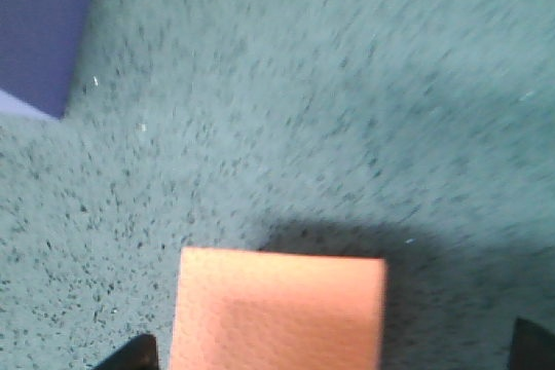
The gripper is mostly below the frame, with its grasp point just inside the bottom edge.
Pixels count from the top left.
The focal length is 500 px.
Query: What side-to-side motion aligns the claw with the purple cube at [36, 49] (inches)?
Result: 4.6 inches to the left
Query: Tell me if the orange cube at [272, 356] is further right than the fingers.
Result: No
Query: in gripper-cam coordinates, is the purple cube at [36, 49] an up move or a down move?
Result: Up
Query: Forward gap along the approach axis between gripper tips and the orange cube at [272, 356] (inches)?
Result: ~0.9 inches
